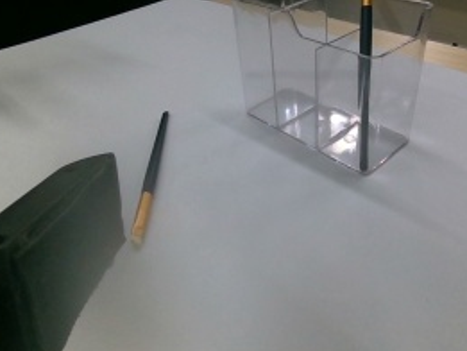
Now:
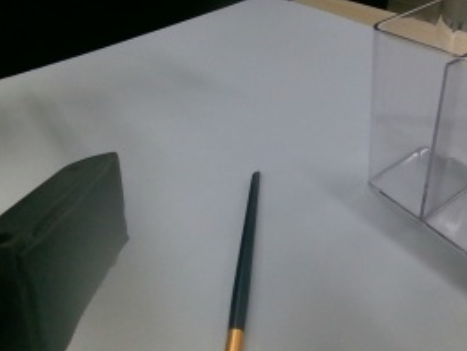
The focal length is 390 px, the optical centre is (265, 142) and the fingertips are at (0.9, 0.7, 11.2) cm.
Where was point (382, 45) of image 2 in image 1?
[238, 12]
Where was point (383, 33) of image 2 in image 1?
[238, 1]
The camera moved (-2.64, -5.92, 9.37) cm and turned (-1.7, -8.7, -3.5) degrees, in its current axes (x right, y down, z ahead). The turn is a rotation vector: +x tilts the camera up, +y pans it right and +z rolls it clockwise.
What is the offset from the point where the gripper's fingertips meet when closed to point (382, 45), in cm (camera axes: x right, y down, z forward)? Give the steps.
Match in image 1: (238, 12)
Lens distortion: small
Without the rotation = (238, 12) rotated by (1.7, 8.7, 3.5) degrees = (306, -1)
Disparity in x = 306 - 382 = -76 px
Pixels from centre = 306 - 265 = 41 px
Depth = (focal length * move right - pixels from centre * move ahead) / disparity = (390 * (-2.64) - 41 * 9.37) / (-76) = (-1029.6 - 384.17) / (-76) = -1413.77 / (-76) = 18.6 cm
Right of the camera = (x - centre x) * depth / focal length = (382 - 265) * 18.6 / 390 = 5.6 cm
Down from the camera = (y - centre y) * depth / focal length = (45 - 142) * 18.6 / 390 = -4.6 cm
From the fingertips = (right, down, depth) - fingertips = (5.6, -4.6, 18.6) - (0.9, 0.7, 11.2) = (4.7, -5.3, 7.4) cm
If I closed now, would that point be between the fingertips? no
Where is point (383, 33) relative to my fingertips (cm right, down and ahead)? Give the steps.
Match in image 1: (238, 1)
Lens distortion: small
Without the rotation = (238, 1) rotated by (1.7, 8.7, 3.5) degrees = (306, -12)
Disparity in x = 306 - 383 = -77 px
Pixels from centre = 306 - 265 = 41 px
Depth = (focal length * move right - pixels from centre * move ahead) / disparity = (390 * (-2.64) - 41 * 9.37) / (-77) = (-1029.6 - 384.17) / (-77) = -1413.77 / (-77) = 18.4 cm
Right of the camera = (x - centre x) * depth / focal length = (383 - 265) * 18.4 / 390 = 5.6 cm
Down from the camera = (y - centre y) * depth / focal length = (33 - 142) * 18.4 / 390 = -5.1 cm
From the fingertips = (right, down, depth) - fingertips = (5.6, -5.1, 18.4) - (0.9, 0.7, 11.2) = (4.7, -5.8, 7.2) cm
If I closed now, would that point be between the fingertips? no
